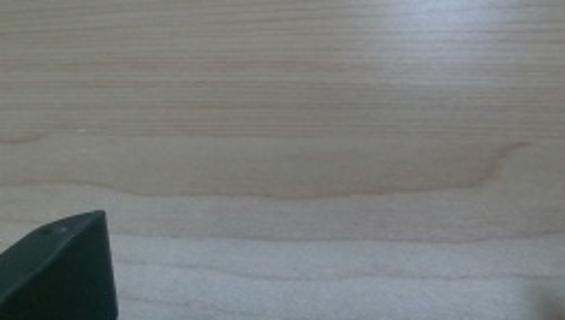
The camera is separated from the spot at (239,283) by 4.4 inches.
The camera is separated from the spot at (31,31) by 7.0 inches.
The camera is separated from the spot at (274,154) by 5.1 inches.
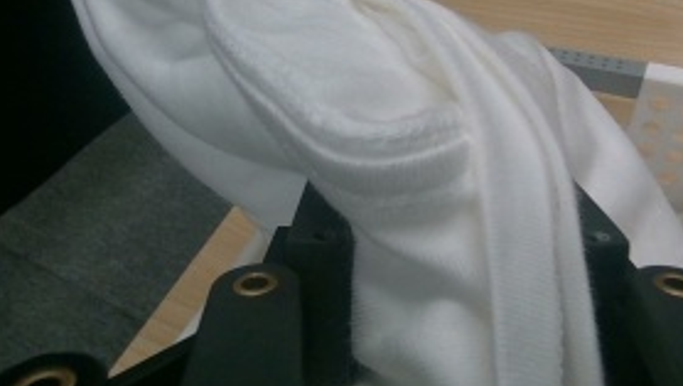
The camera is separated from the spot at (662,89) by 8.7 inches.
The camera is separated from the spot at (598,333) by 2.8 inches.
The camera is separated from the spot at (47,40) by 39.9 inches.
